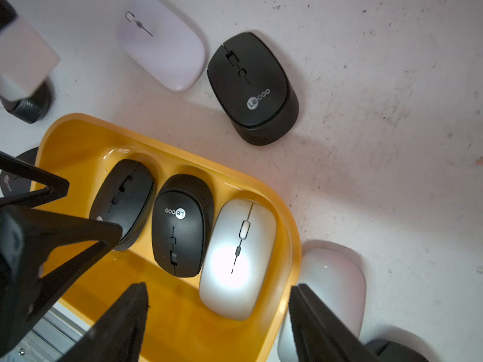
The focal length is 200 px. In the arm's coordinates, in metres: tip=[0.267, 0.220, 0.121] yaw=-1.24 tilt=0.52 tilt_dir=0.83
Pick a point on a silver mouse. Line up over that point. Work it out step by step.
Silver mouse: pixel (236, 265)
Spot straight below the gripper: (251, 241)
Offset right in the picture ≈ -0.012 m
Offset up in the picture ≈ -0.021 m
Picture right, in the arm's axes = (cos(yaw), sin(yaw)) = (cos(-1.24), sin(-1.24)) = (0.325, -0.946)
Picture up, in the arm's axes = (-sin(yaw), cos(yaw)) = (0.946, 0.325)
Move = offset right × picture right + offset up × picture up = -0.012 × (0.325, -0.946) + (-0.021) × (0.946, 0.325) = (-0.024, 0.005) m
Target = tip + move = (0.267, 0.220) + (-0.024, 0.005) = (0.243, 0.225) m
Length of the move = √((-0.024)² + 0.005²) = 0.025 m
Lined up before the move (within 0.02 m)? 0.025 ≥ 0.02, so no
